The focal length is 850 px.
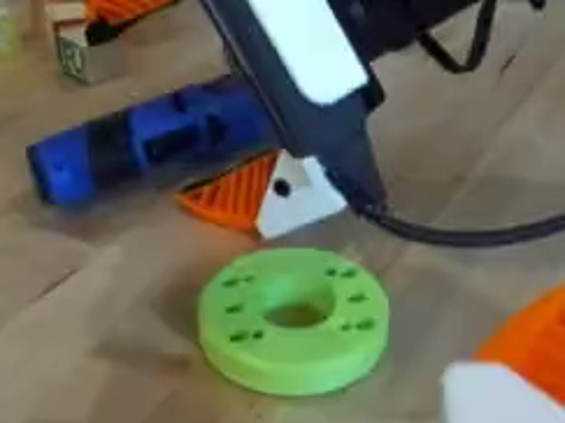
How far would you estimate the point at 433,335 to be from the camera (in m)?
0.41

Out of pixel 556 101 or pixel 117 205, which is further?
pixel 556 101

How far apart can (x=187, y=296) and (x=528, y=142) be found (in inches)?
10.61

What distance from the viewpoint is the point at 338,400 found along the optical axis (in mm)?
371

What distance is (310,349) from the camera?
0.37 metres

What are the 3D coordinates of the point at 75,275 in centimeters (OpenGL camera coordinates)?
(-10.2, -3.3, -44.2)

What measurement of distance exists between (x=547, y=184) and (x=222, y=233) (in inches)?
8.18

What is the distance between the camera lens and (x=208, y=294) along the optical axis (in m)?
0.40

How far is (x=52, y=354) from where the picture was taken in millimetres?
395

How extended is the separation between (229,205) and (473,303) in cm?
14.1

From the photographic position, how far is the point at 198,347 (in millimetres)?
399

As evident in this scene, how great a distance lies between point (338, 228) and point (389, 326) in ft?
0.28

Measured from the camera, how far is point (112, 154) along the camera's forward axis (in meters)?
0.48

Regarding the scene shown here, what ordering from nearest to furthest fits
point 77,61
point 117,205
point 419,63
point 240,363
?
point 240,363 → point 117,205 → point 77,61 → point 419,63

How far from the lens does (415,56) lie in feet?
2.20

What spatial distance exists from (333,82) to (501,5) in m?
0.59

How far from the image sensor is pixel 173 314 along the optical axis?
41.7 centimetres

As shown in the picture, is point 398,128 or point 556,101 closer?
point 398,128

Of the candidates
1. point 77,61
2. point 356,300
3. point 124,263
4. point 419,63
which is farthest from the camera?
point 419,63

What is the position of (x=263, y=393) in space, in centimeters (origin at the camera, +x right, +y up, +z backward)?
(-0.8, -8.0, -37.3)

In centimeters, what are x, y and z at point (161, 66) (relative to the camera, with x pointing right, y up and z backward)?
(-8.5, 10.5, -64.1)

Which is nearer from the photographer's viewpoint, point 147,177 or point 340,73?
point 340,73

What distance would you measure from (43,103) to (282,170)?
222mm
